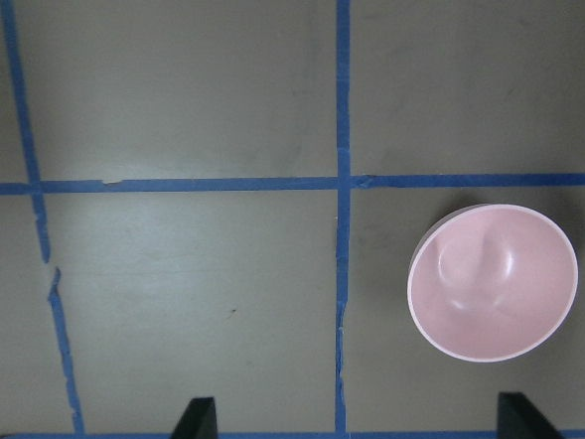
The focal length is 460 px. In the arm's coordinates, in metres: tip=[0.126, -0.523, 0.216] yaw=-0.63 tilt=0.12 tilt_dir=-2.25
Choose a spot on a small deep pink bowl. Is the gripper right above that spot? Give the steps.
Small deep pink bowl: at (493, 273)
Where the gripper would land: (338, 249)
Error right in the image ≈ 0.126 m
Error up in the image ≈ -0.022 m
Image right, in the arm's axes = (cos(yaw), sin(yaw)) = (cos(-0.63), sin(-0.63)) = (0.808, -0.589)
Image up, in the arm's axes = (-sin(yaw), cos(yaw)) = (0.589, 0.808)
Move = error right * image right + error up * image up = 0.126 * (0.808, -0.589) + (-0.022) * (0.589, 0.808) = (0.089, -0.092) m
Target = tip + move = (0.126, -0.523) + (0.089, -0.092) = (0.215, -0.615) m
Length of the move = sqrt(0.089^2 + (-0.092)^2) = 0.128 m
Lined up (within 0.02 m)? 0.128 >= 0.02, so no
